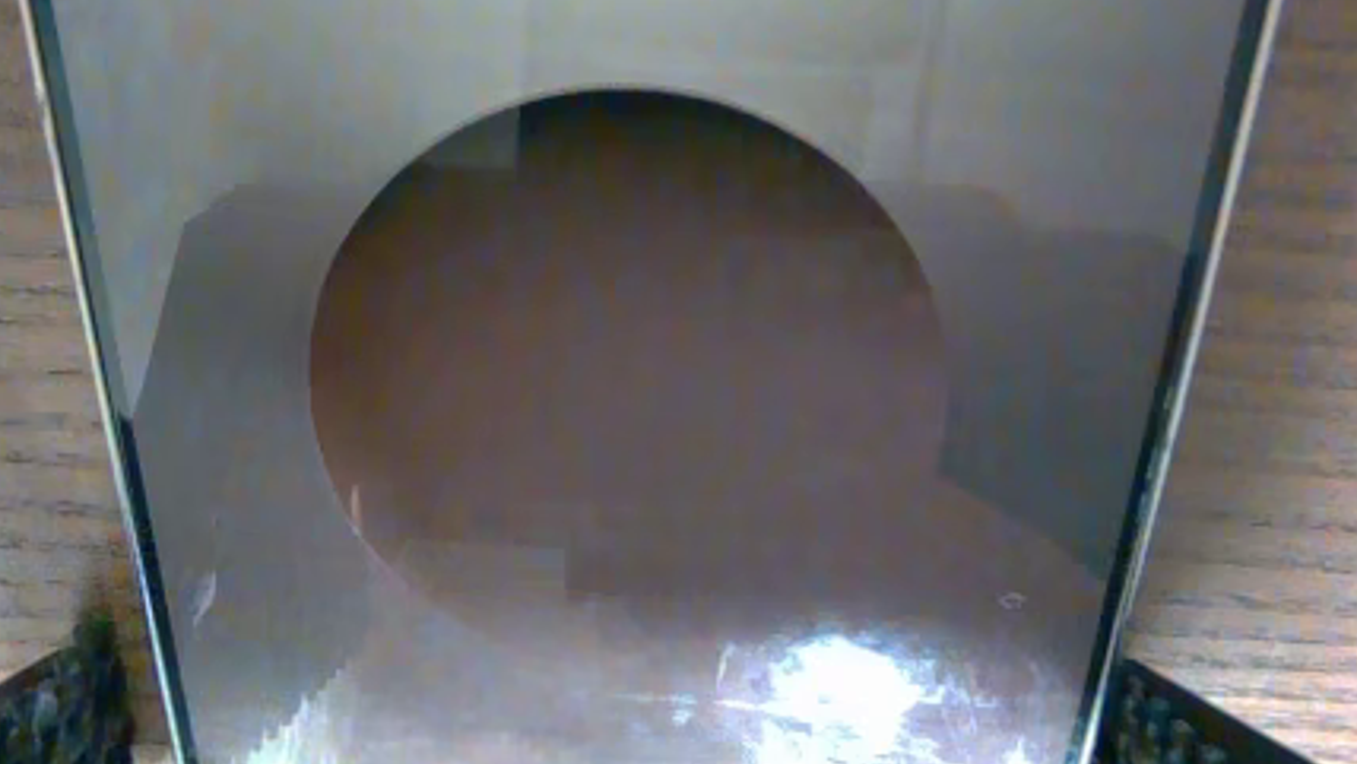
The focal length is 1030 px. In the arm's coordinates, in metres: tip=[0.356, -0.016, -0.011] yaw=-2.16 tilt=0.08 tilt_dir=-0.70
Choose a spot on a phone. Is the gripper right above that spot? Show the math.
Phone: at (648, 122)
Going straight down, the gripper lands at: (613, 714)
Offset right in the image: about 0.002 m
Offset up in the image: about 0.055 m
Image right, in the arm's axes = (cos(yaw), sin(yaw)) = (cos(-2.16), sin(-2.16)) = (-0.556, -0.831)
Image up, in the arm's axes = (-sin(yaw), cos(yaw)) = (0.831, -0.556)
Move = offset right * image right + offset up * image up = 0.002 * (-0.556, -0.831) + 0.055 * (0.831, -0.556) = (0.045, -0.032) m
Target = tip + move = (0.356, -0.016) + (0.045, -0.032) = (0.401, -0.048) m
Length of the move = sqrt(0.045^2 + (-0.032)^2) = 0.055 m
Lined up (within 0.02 m)? 0.055 >= 0.02, so no
